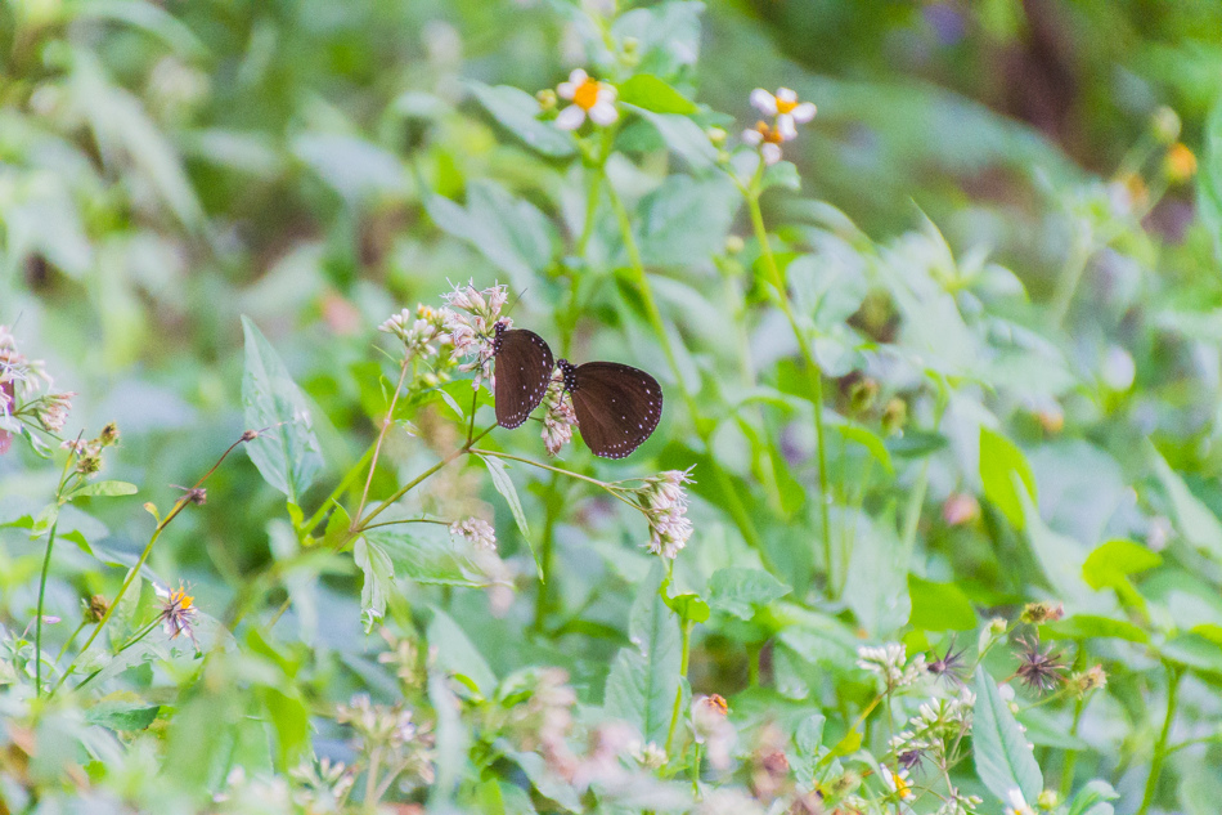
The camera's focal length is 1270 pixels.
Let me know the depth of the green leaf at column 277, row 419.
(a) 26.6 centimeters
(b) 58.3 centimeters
(b) 58.3 centimeters

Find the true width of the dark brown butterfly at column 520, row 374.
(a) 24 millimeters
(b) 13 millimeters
(a) 24 millimeters

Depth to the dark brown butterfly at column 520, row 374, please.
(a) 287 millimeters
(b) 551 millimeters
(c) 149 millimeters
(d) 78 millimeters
(b) 551 millimeters

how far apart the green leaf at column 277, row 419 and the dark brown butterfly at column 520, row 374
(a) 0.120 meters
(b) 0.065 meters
(a) 0.120 meters

